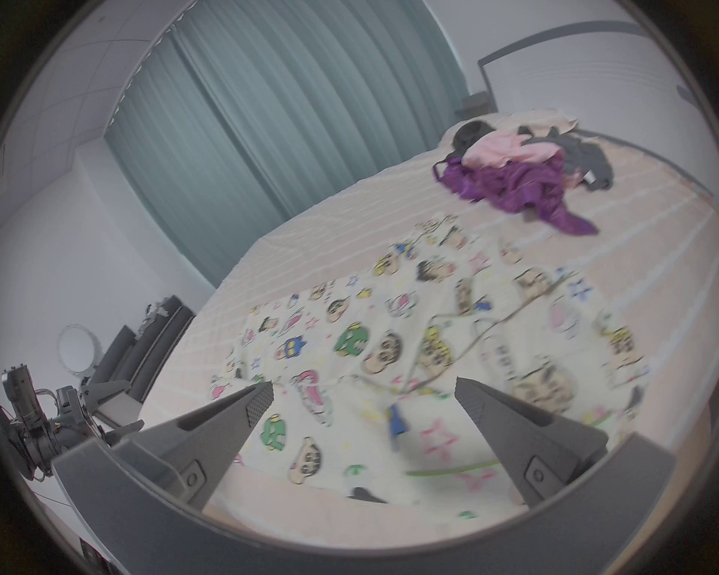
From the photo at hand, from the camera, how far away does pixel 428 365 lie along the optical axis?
0.17 m

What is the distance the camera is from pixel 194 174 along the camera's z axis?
1283mm

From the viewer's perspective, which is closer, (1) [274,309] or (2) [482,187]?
(2) [482,187]

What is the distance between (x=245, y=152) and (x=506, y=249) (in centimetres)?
183.7

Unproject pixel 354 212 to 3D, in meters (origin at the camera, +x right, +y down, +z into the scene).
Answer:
(-0.013, -0.277, 0.679)

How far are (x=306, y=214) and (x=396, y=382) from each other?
118.6cm

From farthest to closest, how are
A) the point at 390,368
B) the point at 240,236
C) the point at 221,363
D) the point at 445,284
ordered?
the point at 240,236 > the point at 221,363 > the point at 445,284 > the point at 390,368

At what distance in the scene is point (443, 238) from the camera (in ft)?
1.02

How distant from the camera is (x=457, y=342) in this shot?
0.576 ft

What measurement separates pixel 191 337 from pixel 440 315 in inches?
35.56

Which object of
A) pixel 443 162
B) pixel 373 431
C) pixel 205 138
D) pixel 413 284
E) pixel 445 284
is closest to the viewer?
pixel 373 431

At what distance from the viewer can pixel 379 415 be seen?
5.87 inches

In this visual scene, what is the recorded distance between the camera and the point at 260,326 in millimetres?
411

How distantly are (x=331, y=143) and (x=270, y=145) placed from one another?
491mm

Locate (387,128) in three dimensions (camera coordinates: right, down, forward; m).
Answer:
(0.207, -1.153, 1.154)

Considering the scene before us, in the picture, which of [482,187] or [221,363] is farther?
[221,363]

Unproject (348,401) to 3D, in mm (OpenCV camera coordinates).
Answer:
(-10, 115, 179)

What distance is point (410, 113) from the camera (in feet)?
3.51

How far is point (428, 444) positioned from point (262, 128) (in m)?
1.85

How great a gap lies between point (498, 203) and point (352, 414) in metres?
0.41

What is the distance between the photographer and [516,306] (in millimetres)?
165

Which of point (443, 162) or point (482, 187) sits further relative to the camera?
point (443, 162)

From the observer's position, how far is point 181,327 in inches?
64.96
